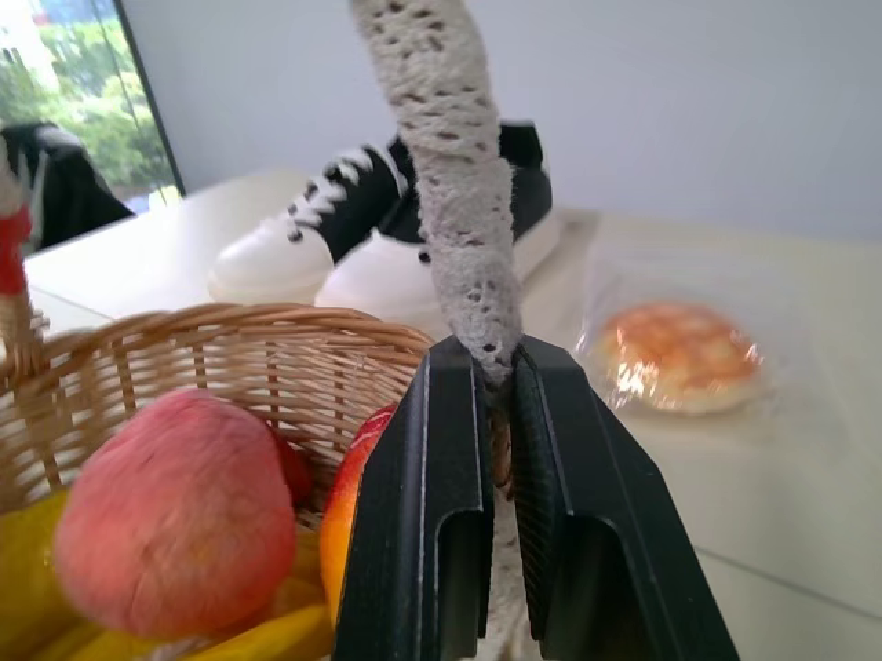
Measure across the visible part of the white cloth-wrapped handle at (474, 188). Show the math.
Actual span ≈ 1.4 cm
Endpoints: (420, 205), (510, 178)
Apparent span = √((510 − 420)² + (205 − 178)²) = 94 px
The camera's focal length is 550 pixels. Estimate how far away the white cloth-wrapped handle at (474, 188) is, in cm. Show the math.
Depth = focal length × actual span / apparent span = 550 × 1.4 / 94 = 8.2 cm
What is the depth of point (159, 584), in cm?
14.8
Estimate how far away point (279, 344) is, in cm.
24.3
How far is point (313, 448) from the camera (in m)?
0.259
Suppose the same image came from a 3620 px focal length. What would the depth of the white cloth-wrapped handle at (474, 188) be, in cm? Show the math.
Depth = focal length × actual span / apparent span = 3620 × 1.4 / 94 = 53.9 cm
